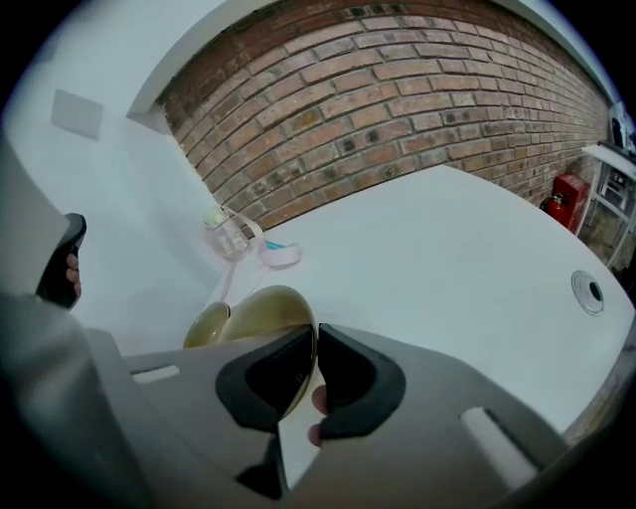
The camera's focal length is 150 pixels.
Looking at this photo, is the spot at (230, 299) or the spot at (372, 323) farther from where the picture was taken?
the spot at (230, 299)
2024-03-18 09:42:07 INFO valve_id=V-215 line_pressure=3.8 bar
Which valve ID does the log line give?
V-215
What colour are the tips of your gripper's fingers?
Black.
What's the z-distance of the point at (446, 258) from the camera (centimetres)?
17.1 centimeters
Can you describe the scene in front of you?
I'm looking over a white tabletop set against a brick wall, with my black gripper fingers at a pair of shiny, curved yellowish-beige objects. A small clear package with a pale pink strap lies near the wall, and a round grommet is set into the tabletop on the right. In the background on the right there is some red equipment on the floor beside a white-framed stand.
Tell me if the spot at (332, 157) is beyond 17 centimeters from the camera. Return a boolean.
true
